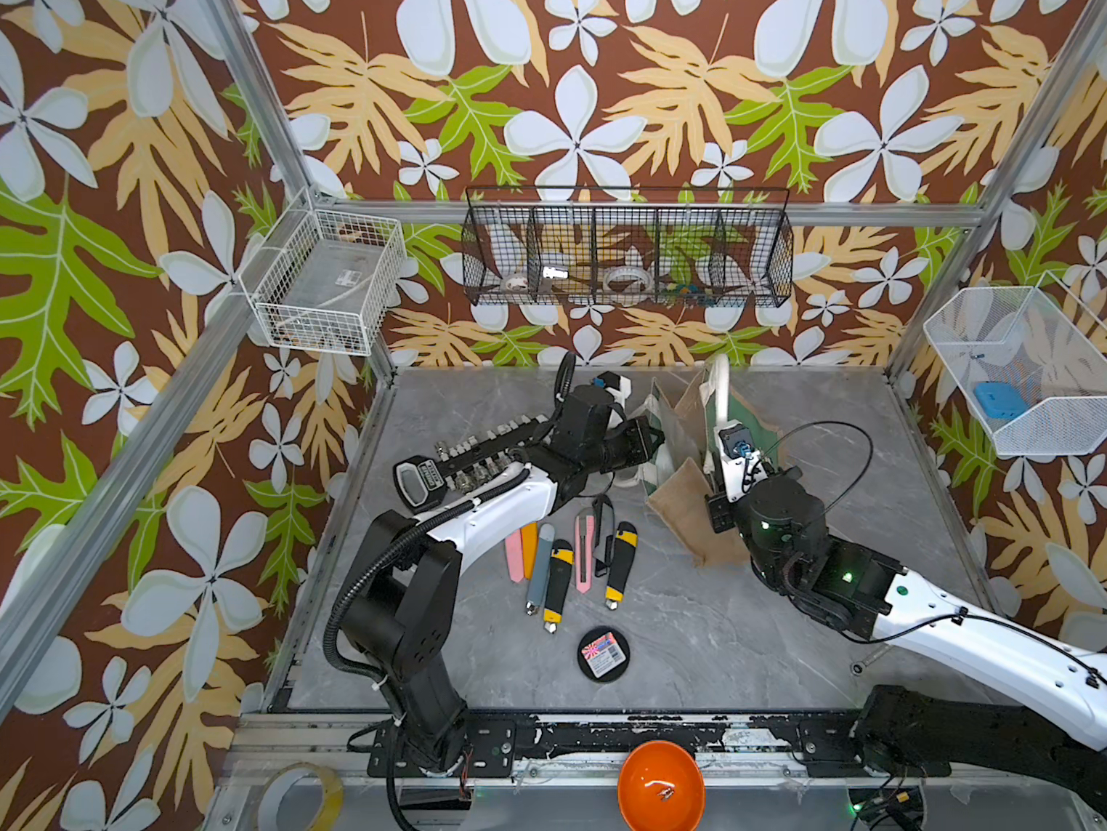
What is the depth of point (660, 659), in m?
0.840
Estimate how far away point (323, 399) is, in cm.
101.3
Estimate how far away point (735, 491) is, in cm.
63.3
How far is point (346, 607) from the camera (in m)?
0.425
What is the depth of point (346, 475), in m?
1.099
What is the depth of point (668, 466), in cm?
86.6
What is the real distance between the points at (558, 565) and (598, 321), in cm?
53.5
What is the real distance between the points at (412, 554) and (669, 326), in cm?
80.6
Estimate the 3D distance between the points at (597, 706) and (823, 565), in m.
0.437
